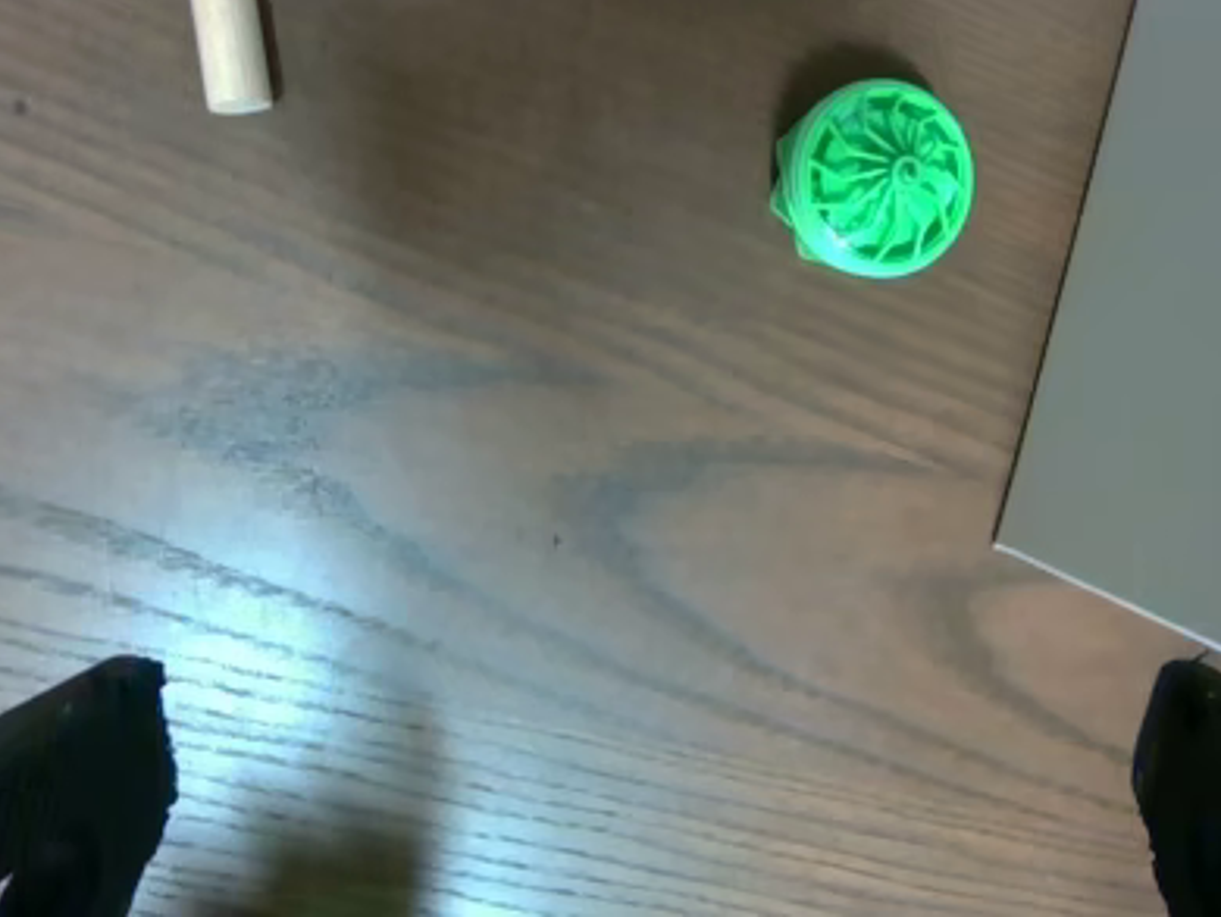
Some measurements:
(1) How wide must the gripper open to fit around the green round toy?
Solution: 53 millimeters
